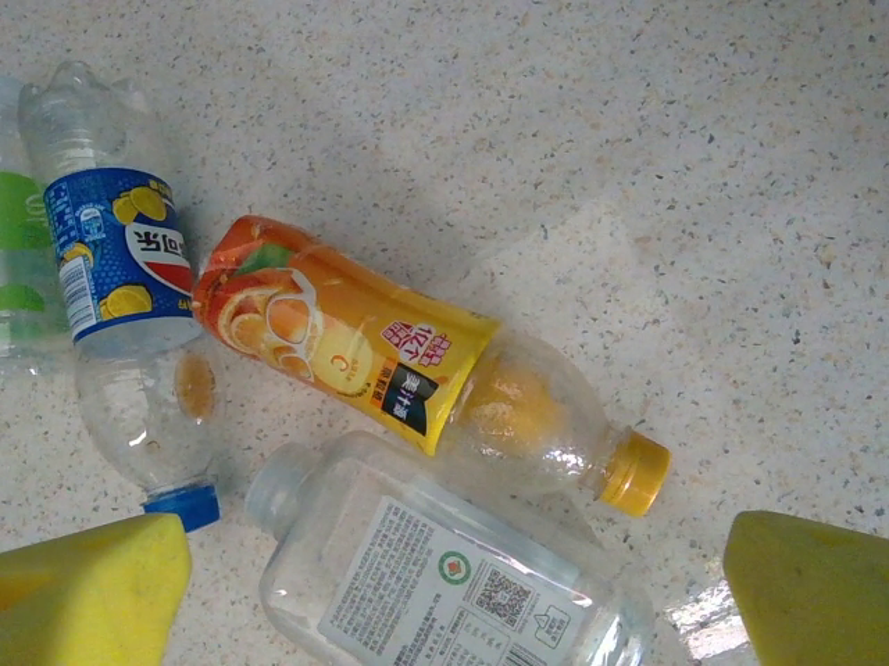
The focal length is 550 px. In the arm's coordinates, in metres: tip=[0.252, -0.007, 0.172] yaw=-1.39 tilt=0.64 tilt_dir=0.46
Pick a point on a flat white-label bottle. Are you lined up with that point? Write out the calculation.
Flat white-label bottle: pixel (445, 590)
Spot straight below the gripper: (514, 475)
Error right in the picture: about -0.027 m
Error up in the picture: about -0.042 m
Picture right, in the arm's axes = (cos(yaw), sin(yaw)) = (cos(-1.39), sin(-1.39)) = (0.180, -0.984)
Picture up, in the arm's axes = (-sin(yaw), cos(yaw)) = (0.984, 0.180)
Move = error right * picture right + error up * picture up = -0.027 * (0.180, -0.984) + (-0.042) * (0.984, 0.180) = (-0.046, 0.019) m
Goal = tip + move = (0.252, -0.007) + (-0.046, 0.019) = (0.206, 0.012) m
Length of the move = sqrt((-0.046)^2 + 0.019^2) = 0.050 m
Lined up (within 0.02 m)? 0.050 >= 0.02, so no
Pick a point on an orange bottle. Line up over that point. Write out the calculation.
Orange bottle: pixel (361, 354)
Spot straight below the gripper: (514, 475)
Error right in the picture: about -0.057 m
Error up in the picture: about 0.046 m
Picture right, in the arm's axes = (cos(yaw), sin(yaw)) = (cos(-1.39), sin(-1.39)) = (0.180, -0.984)
Picture up, in the arm's axes = (-sin(yaw), cos(yaw)) = (0.984, 0.180)
Move = error right * picture right + error up * picture up = -0.057 * (0.180, -0.984) + 0.046 * (0.984, 0.180) = (0.035, 0.064) m
Goal = tip + move = (0.252, -0.007) + (0.035, 0.064) = (0.287, 0.057) m
Length of the move = sqrt(0.035^2 + 0.064^2) = 0.073 m
Lined up already (within 0.02 m)? 0.073 >= 0.02, so no
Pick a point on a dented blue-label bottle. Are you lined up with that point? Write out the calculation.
Dented blue-label bottle: pixel (118, 278)
Spot straight below the gripper: (514, 475)
Error right in the picture: about -0.173 m
Error up in the picture: about 0.084 m
Picture right, in the arm's axes = (cos(yaw), sin(yaw)) = (cos(-1.39), sin(-1.39)) = (0.180, -0.984)
Picture up, in the arm's axes = (-sin(yaw), cos(yaw)) = (0.984, 0.180)
Move = error right * picture right + error up * picture up = -0.173 * (0.180, -0.984) + 0.084 * (0.984, 0.180) = (0.052, 0.185) m
Goal = tip + move = (0.252, -0.007) + (0.052, 0.185) = (0.304, 0.178) m
Length of the move = sqrt(0.052^2 + 0.185^2) = 0.192 m
Lined up (within 0.02 m)? 0.192 >= 0.02, so no
